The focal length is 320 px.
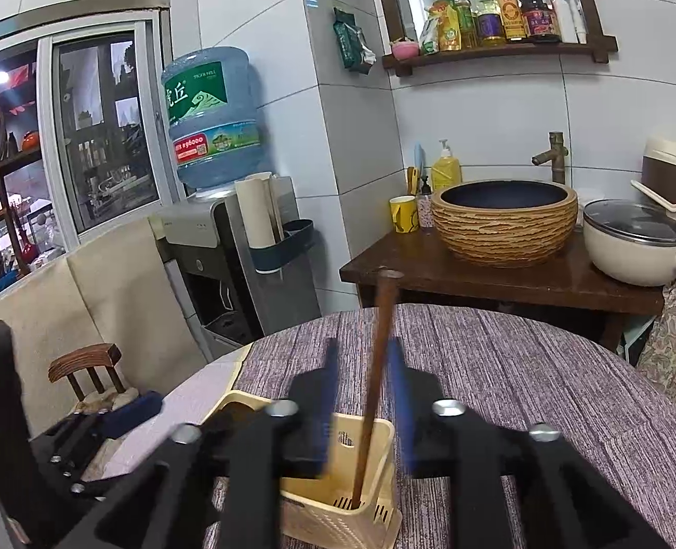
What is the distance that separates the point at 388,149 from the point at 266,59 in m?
0.493

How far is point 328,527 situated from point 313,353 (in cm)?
35.2

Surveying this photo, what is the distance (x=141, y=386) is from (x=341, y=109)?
3.404 ft

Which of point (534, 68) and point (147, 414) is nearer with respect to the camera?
point (147, 414)

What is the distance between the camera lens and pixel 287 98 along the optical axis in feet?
2.525

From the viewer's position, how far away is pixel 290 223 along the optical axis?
2.879 ft

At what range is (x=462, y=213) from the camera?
2.041 ft

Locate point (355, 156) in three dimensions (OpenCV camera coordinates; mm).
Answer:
(45, -331, 857)

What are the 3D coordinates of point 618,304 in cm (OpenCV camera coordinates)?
(54.1, 6.4, 44.3)

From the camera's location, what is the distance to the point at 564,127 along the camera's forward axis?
2.297ft

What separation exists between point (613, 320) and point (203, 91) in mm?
1085

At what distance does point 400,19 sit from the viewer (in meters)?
0.814

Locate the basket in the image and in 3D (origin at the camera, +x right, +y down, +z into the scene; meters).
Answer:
[384, 438], at (0.028, 0.107, 0.188)

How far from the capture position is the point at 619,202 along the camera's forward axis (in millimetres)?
523

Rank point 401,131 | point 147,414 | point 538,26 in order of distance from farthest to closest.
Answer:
point 401,131
point 538,26
point 147,414

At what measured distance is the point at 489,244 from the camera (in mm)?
613

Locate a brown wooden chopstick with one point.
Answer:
(379, 373)

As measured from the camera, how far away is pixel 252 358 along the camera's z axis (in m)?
0.536
